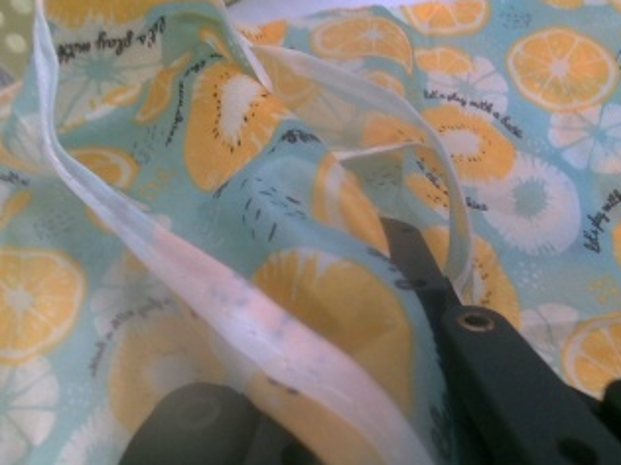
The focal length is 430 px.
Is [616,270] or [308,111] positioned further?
[308,111]

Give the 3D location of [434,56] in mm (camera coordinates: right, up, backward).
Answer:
(66, 93, -222)

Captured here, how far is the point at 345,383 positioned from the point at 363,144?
5.71 inches

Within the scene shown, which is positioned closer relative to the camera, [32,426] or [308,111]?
[32,426]

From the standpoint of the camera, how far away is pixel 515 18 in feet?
0.725

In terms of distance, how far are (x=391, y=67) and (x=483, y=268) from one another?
0.114 metres

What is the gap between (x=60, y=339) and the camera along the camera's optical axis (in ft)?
0.583

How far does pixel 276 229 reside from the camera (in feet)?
0.313

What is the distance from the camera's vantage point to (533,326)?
0.150 m

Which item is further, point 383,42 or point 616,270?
point 383,42

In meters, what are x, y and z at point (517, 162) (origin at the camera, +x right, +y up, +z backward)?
(0.092, 0.031, -0.184)

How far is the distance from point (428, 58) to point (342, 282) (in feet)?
0.596

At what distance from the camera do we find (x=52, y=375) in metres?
0.171

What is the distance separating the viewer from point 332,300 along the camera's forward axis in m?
0.081

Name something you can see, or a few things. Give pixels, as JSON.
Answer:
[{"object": "white hem", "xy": [247, 320]}]

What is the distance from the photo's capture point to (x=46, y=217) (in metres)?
0.205

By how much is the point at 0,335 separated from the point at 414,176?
18.5cm

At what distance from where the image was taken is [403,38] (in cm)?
21.9
